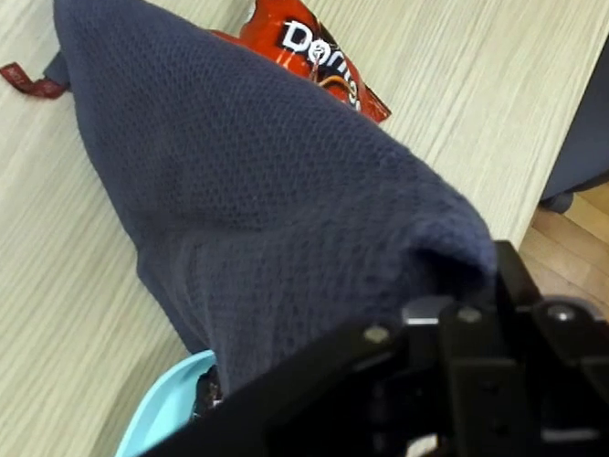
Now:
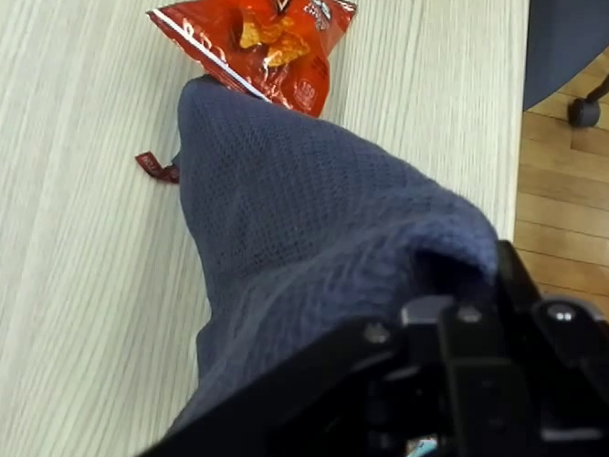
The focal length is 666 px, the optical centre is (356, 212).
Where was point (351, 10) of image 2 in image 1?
[383, 114]
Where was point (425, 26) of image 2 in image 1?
[451, 143]
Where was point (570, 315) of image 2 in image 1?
on the gripper
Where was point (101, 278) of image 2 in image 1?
[25, 312]
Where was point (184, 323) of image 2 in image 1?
[99, 386]
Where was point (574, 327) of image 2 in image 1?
on the gripper
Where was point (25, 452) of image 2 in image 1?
out of view
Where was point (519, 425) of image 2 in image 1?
on the gripper
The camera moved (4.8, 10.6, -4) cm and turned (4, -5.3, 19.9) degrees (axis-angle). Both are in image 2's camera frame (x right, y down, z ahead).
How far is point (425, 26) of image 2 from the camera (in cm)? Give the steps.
Same point in image 1: (451, 143)
Lens distortion: small
With the camera's turn undone = (451, 143) rotated by (-4, 5.3, -19.9) degrees = (491, 149)
Disparity in y = 149 - 26 = 123 px
Pixels from centre = 149 - 212 = -63 px
Depth = (focal length * move down - pixels from centre * move ahead) / disparity = (666 * 10.6 - (-63) * (-4)) / 123 = (7059.6 - 252) / 123 = 6807.6 / 123 = 55.3 cm
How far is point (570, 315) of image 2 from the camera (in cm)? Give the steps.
Same point in image 1: it moves with the camera, so can't triangulate
Depth by eye ~ 12.5 cm
